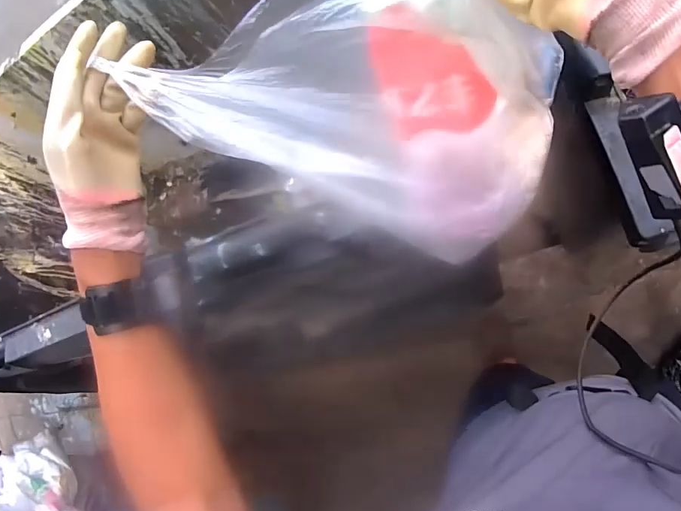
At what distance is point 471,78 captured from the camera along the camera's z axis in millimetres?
329

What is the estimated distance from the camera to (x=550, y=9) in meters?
0.24

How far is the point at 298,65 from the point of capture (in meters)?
0.33

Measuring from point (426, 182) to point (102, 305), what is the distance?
26.4 cm

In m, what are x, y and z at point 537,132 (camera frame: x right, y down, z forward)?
(0.170, -0.109, 0.370)

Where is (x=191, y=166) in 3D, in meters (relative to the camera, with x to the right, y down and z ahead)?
(-0.572, -0.324, 1.661)

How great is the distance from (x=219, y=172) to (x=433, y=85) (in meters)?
1.43

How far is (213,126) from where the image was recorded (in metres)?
0.34

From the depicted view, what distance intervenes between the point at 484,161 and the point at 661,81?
6.57 inches

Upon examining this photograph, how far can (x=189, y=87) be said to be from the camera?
1.076 ft

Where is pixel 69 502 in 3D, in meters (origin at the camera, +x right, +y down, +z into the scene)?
(-0.771, 0.651, 0.959)

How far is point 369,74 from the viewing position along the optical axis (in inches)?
12.97

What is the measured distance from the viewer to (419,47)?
304 mm

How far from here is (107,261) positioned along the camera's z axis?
0.998 ft

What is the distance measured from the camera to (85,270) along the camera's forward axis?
302 millimetres
